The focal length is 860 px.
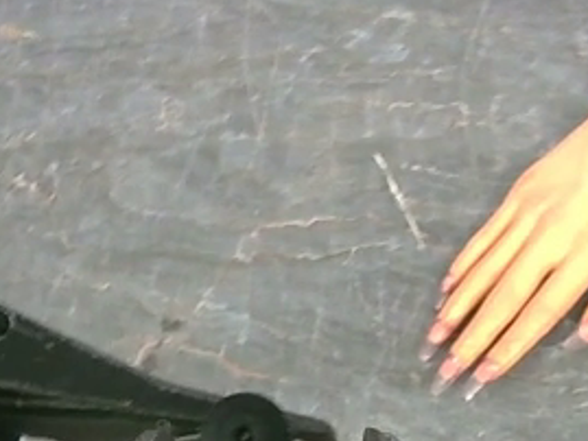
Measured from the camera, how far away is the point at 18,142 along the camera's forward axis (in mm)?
600

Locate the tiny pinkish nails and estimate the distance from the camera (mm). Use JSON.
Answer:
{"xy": [484, 372], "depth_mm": 432}

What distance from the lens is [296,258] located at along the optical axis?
50.8 centimetres

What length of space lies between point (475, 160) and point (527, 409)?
0.147 meters

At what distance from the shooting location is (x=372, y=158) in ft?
1.707

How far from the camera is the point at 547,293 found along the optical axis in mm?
434

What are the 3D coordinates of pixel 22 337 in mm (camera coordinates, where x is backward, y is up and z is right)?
(-156, -22, -50)

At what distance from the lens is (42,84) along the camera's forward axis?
0.614 meters

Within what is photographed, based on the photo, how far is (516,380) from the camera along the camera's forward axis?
44.5cm

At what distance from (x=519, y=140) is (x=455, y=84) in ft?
0.178

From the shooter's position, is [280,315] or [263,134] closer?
[280,315]

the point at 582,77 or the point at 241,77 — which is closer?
the point at 582,77

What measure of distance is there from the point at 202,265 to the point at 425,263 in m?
0.135

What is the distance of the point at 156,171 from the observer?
559 millimetres

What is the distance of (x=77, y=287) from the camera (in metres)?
0.541

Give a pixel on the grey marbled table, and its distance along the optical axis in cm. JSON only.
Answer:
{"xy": [241, 70], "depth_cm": 57.1}

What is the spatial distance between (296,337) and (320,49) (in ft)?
0.623

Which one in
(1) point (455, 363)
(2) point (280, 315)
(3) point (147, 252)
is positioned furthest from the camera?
(3) point (147, 252)

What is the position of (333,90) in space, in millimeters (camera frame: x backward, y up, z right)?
(-547, 79, 24)
